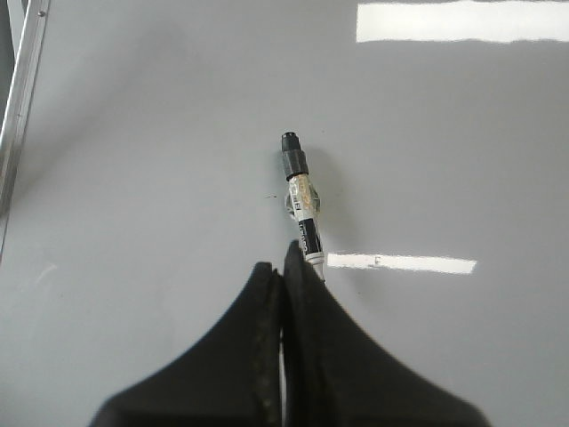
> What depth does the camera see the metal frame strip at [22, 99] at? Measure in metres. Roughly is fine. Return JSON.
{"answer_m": 0.41}
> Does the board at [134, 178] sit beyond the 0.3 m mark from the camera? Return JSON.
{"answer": true}
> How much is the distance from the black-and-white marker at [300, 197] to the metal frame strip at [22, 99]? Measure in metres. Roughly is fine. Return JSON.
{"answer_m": 0.28}
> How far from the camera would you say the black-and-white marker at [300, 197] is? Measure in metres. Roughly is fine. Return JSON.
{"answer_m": 0.36}
